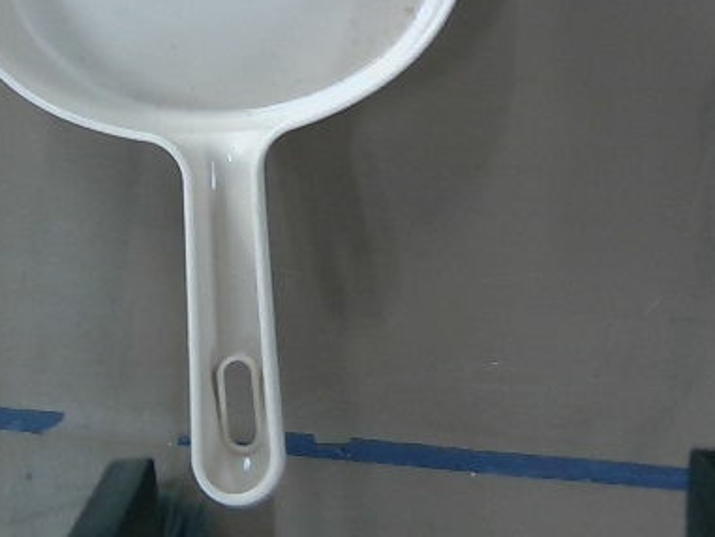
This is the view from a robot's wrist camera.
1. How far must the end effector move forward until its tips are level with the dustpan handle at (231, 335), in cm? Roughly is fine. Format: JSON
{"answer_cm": 16}
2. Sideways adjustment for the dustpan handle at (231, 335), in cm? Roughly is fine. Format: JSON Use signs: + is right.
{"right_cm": -6}
